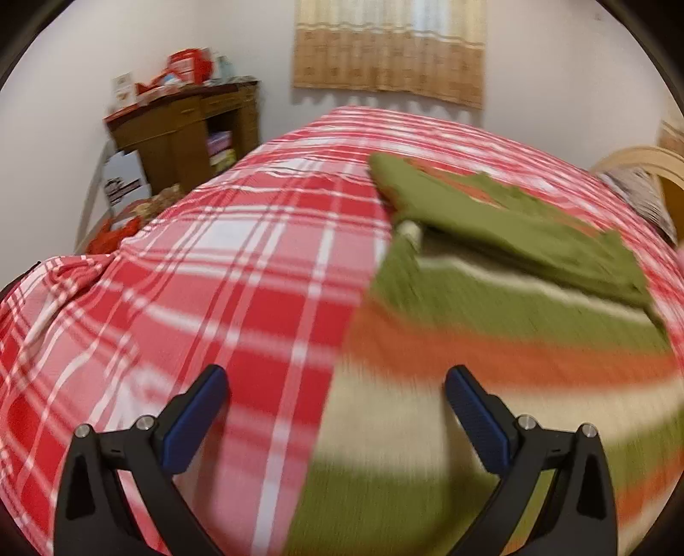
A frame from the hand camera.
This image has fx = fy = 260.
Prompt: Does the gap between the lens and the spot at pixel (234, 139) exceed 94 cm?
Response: yes

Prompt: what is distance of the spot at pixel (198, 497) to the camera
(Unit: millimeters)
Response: 74

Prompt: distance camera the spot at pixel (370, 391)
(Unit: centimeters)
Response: 10.4

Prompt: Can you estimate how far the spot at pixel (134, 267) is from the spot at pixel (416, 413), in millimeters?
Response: 214

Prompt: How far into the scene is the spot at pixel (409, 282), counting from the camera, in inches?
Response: 5.7

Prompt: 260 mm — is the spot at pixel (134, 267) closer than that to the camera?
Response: yes

